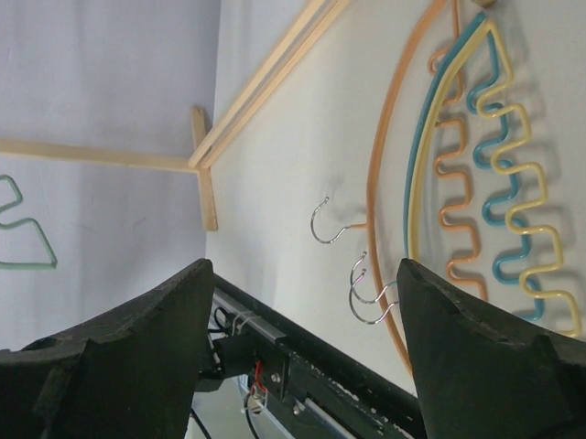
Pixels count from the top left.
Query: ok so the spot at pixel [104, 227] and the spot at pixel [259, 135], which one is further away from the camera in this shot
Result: spot at pixel [104, 227]
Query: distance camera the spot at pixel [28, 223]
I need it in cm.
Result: 72.0
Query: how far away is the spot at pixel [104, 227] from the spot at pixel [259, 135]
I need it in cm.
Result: 38.1
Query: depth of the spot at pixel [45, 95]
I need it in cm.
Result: 70.5
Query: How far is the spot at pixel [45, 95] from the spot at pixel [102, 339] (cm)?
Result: 78.1
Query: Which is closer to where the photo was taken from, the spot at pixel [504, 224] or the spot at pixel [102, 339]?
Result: spot at pixel [102, 339]
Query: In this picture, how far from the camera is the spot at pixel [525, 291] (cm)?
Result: 28.7
